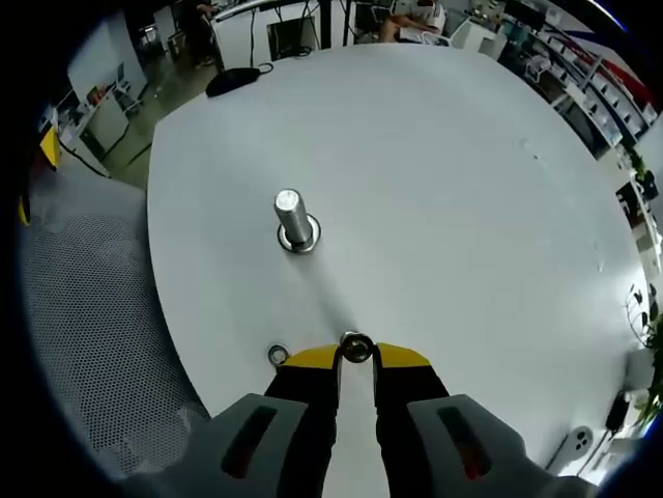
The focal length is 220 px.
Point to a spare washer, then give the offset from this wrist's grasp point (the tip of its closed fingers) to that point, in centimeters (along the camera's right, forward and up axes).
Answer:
(277,355), offset (-6.8, 3.1, -3.2)

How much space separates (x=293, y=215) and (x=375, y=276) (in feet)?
0.291

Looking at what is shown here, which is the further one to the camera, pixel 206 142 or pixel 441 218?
pixel 206 142

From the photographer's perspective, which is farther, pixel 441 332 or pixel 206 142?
pixel 206 142

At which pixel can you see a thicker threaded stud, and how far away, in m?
[293,220], 0.140 m

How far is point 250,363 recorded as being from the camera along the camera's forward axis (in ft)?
0.507

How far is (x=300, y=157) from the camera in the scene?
22.7cm

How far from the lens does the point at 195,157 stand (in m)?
0.230

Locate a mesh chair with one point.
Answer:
[93, 342]

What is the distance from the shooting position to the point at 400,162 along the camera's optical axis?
0.753 feet

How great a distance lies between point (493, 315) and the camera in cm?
17.5

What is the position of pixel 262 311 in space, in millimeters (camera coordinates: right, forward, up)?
(-71, 171, -53)

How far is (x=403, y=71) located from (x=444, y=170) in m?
0.285

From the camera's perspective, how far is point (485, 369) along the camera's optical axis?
6.16 inches

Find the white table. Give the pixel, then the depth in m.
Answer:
[456,187], 0.222 m

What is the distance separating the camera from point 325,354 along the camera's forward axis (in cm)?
9.7

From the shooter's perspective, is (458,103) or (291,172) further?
(458,103)

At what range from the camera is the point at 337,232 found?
0.197 m

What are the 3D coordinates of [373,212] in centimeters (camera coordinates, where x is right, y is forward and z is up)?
(2.6, 20.6, 3.5)

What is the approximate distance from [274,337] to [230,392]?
7.2 cm

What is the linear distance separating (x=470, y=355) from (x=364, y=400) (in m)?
0.105
